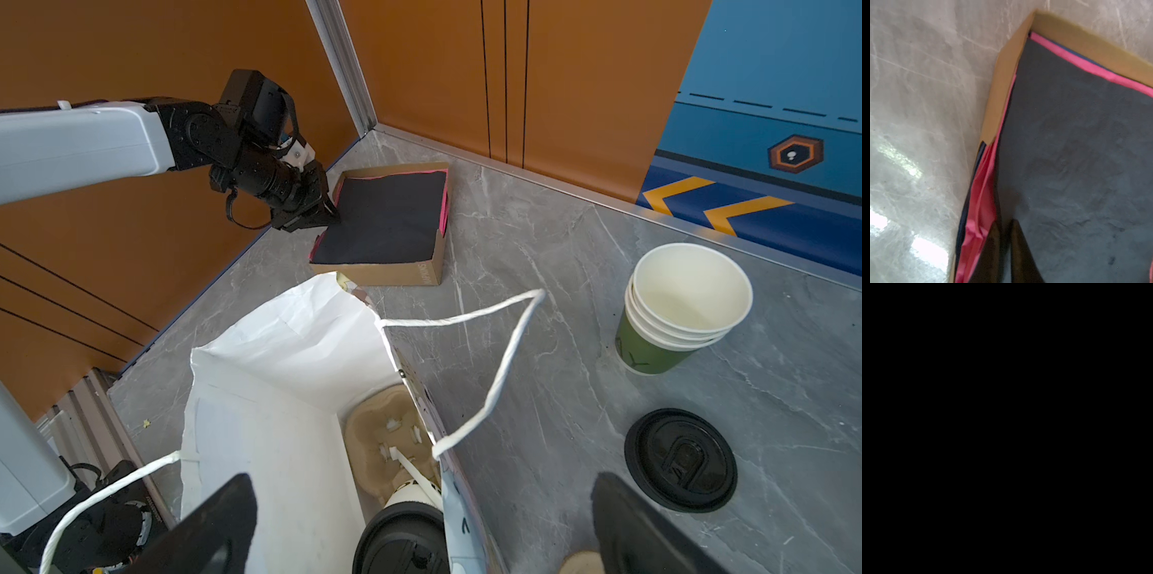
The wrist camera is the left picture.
The cup carrier near (380, 432), left of the hand or right of it?
left
Checking alignment with the loose black lid near (681, 459): does the arm go left or right?
right
How far forward until the jaws are level with the cup carrier near (380, 432) (inches)?
about 10 inches
Along the direction of approach, how far does the loose black lid near (681, 459) lie ahead of the tips (inches)?
about 7 inches
